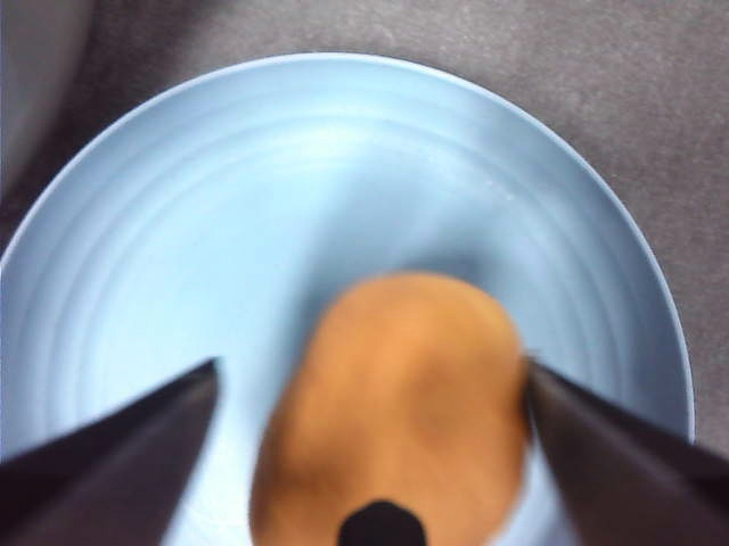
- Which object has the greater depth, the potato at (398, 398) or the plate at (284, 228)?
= plate
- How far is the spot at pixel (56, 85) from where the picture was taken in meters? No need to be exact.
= 0.15
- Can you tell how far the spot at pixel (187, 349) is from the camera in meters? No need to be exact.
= 0.16
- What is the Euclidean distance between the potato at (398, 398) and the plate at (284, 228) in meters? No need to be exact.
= 0.08
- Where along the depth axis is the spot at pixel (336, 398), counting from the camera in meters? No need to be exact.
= 0.11
